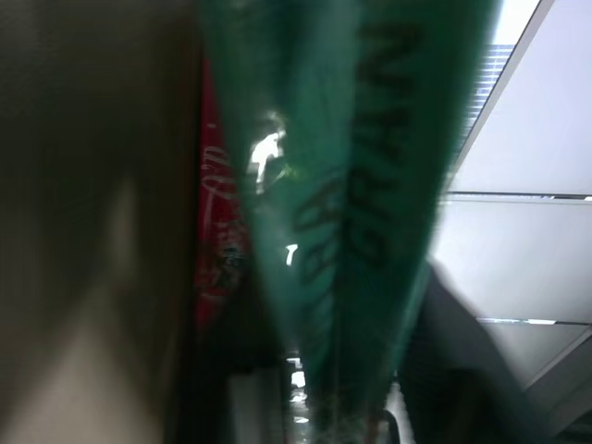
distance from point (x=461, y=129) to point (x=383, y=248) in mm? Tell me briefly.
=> Somewhere around 27mm.
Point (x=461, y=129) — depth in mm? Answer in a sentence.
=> It's roughly 66mm from the lens.
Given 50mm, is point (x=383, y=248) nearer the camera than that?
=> No.
